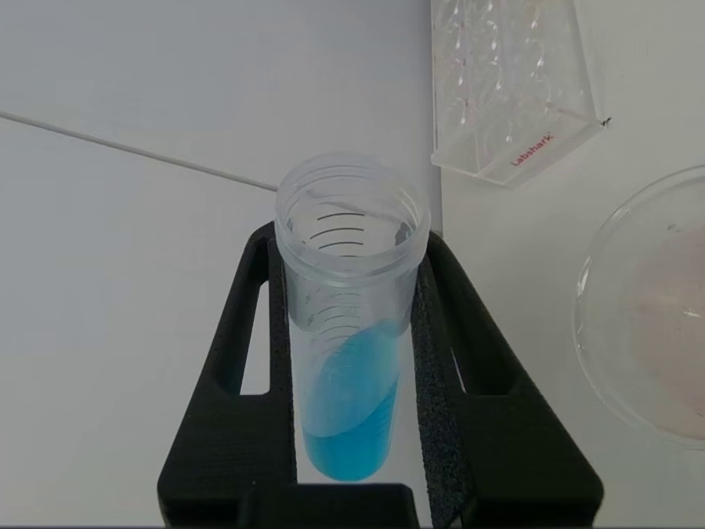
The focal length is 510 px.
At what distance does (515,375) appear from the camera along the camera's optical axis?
0.273 ft

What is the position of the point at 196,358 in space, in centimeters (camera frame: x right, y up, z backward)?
(-11.3, -6.8, -35.5)

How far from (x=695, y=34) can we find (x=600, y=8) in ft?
0.27

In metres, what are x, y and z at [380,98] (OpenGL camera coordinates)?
(0.028, 0.172, -0.526)

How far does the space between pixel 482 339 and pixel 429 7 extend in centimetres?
61.6

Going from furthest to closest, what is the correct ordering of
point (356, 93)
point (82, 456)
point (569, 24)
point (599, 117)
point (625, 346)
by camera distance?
point (356, 93)
point (569, 24)
point (599, 117)
point (82, 456)
point (625, 346)

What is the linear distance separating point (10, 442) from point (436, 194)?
409 mm

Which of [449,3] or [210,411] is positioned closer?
[210,411]

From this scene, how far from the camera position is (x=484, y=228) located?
1.499ft

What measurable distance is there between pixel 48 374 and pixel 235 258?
0.15 meters

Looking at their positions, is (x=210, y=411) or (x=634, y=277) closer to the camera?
(x=210, y=411)

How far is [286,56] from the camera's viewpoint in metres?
0.49

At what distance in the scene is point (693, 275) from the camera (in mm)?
199

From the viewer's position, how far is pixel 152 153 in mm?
396

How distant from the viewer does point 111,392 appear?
323 millimetres

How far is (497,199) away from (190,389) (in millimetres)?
293

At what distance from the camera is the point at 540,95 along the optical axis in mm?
332

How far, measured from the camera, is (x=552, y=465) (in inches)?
2.71

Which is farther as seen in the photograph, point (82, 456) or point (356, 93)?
point (356, 93)

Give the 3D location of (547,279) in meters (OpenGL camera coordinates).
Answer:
(0.139, -0.011, -0.379)

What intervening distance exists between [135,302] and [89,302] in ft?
0.10

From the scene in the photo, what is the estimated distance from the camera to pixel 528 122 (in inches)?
13.44

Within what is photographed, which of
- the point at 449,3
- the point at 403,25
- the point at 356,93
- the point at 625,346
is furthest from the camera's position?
the point at 403,25
